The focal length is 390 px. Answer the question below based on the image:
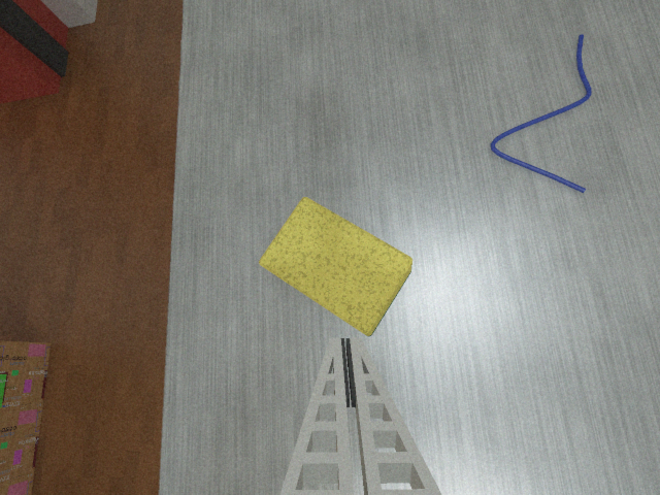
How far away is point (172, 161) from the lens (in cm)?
117.6

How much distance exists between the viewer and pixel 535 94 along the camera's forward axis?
0.970 feet

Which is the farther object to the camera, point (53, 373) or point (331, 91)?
point (53, 373)

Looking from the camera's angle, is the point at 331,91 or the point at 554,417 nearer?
the point at 554,417

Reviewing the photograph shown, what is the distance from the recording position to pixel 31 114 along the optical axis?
1.324 m

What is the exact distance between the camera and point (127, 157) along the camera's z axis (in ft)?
3.966

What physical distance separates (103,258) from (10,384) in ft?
1.209

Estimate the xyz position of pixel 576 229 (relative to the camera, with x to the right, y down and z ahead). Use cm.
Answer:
(16.6, -1.2, 26.5)

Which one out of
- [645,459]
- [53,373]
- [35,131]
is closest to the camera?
[645,459]

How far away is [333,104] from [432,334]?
19.7 cm

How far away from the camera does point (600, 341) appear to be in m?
0.245

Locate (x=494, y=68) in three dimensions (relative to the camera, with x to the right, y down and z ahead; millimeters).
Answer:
(128, -140, 307)

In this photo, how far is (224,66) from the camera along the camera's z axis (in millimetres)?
353

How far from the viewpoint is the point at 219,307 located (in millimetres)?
293

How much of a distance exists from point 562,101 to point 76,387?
1.218 meters

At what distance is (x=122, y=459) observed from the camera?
0.966 meters

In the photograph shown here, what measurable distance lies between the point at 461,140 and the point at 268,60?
0.182 meters
